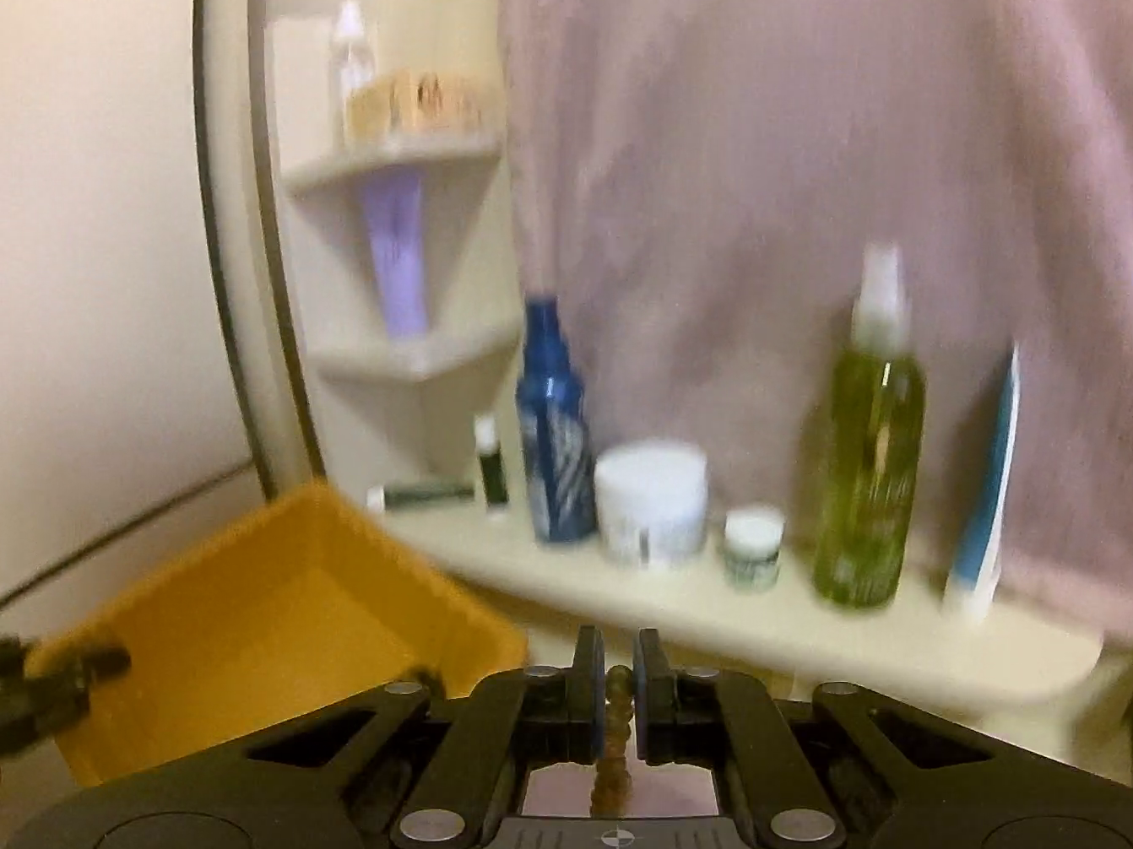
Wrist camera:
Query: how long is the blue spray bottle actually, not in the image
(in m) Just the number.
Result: 0.149
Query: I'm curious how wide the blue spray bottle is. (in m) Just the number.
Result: 0.037
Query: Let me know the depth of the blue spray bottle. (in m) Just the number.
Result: 0.358
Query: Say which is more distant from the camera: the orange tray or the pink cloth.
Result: orange tray
